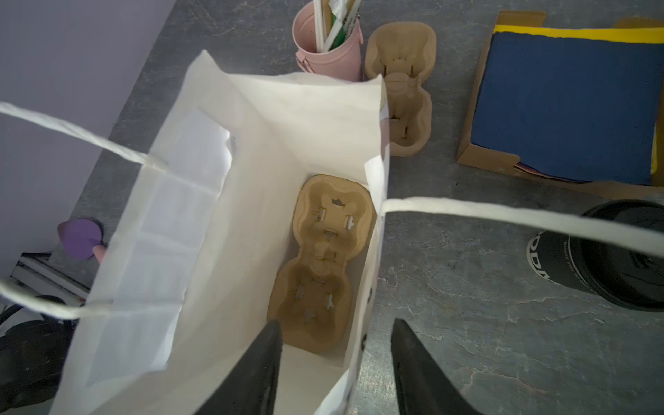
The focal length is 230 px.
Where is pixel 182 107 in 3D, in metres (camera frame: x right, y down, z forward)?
(-0.090, -0.051, 0.137)

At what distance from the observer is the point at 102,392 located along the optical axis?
122 millimetres

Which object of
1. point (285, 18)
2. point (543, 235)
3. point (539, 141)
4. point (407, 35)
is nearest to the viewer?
point (543, 235)

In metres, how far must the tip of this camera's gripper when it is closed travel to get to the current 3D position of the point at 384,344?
0.28

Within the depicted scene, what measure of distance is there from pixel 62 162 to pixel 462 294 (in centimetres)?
81.9

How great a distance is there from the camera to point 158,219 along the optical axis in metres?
0.14

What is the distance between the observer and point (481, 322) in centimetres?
30.4

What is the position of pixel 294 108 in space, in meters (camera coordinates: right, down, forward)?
(-0.029, -0.059, 0.162)

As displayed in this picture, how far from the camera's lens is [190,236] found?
15.6 cm

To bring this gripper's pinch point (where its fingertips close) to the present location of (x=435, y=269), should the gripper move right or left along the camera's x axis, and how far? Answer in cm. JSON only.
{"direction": "right", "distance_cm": 14.2}

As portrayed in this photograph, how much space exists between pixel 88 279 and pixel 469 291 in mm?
678

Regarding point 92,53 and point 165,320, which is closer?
point 165,320

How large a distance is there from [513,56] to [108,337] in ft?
1.67

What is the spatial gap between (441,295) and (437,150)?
20.2 centimetres

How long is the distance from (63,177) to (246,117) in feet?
2.06

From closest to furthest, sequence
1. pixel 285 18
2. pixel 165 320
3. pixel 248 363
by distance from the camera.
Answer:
1. pixel 248 363
2. pixel 165 320
3. pixel 285 18

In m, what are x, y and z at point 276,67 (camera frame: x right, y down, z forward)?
(-0.121, -0.251, 0.474)

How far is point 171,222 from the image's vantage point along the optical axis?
0.14 metres

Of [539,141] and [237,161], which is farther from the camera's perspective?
[539,141]

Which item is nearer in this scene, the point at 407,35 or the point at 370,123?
the point at 370,123

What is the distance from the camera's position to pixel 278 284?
1.062 feet

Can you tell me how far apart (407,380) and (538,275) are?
0.35 metres

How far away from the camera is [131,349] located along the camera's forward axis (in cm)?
13.3

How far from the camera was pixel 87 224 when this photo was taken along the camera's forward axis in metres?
0.47

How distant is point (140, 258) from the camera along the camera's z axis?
0.433 ft

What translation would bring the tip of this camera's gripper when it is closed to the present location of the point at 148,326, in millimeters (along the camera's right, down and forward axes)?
(-111, 21, 45)

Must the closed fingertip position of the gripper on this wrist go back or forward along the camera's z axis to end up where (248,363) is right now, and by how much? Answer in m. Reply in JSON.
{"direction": "back", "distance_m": 0.022}
